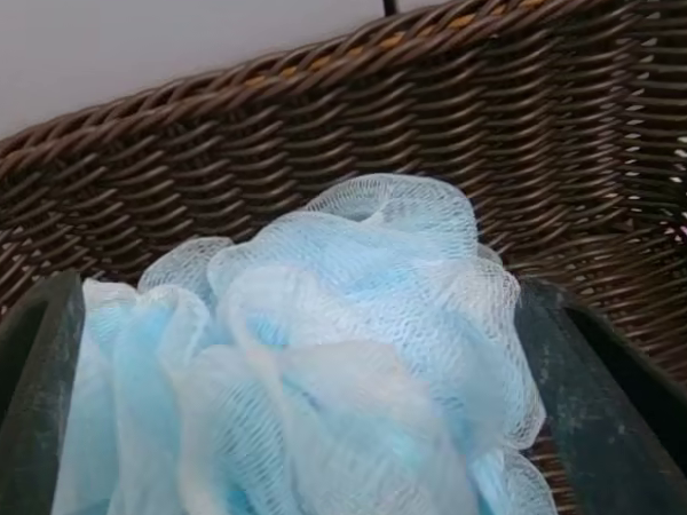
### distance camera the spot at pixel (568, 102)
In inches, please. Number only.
9.9

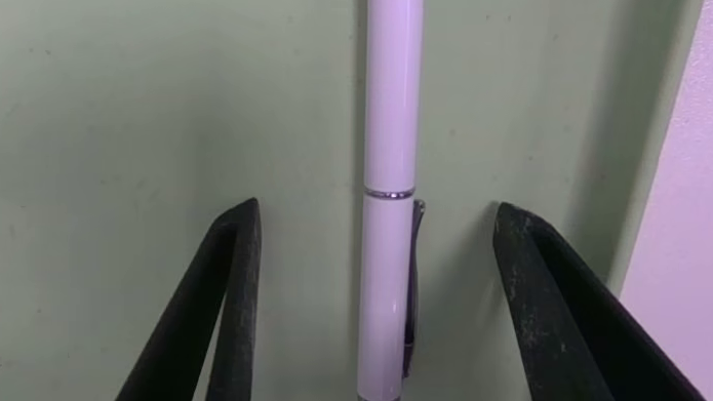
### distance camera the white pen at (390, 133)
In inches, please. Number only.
4.3

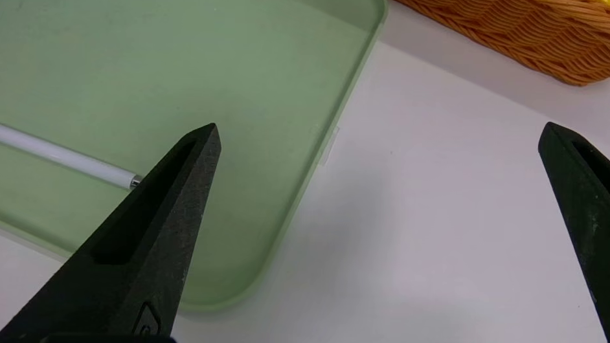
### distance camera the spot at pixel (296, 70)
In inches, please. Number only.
11.4

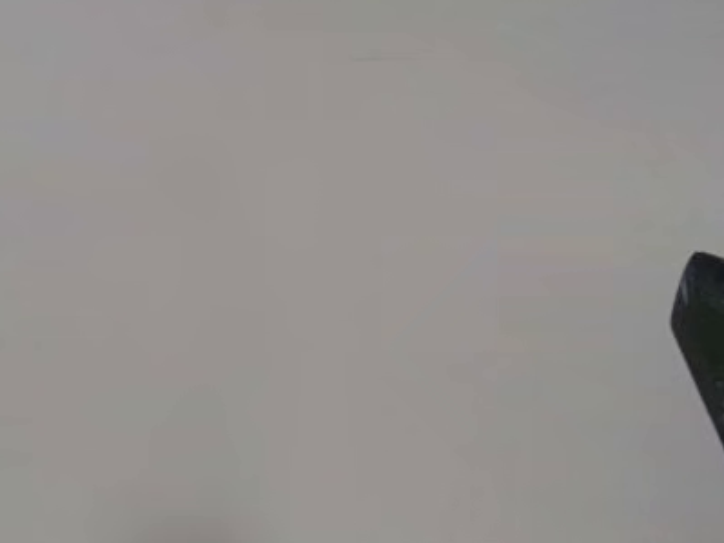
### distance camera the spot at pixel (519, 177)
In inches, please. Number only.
11.6

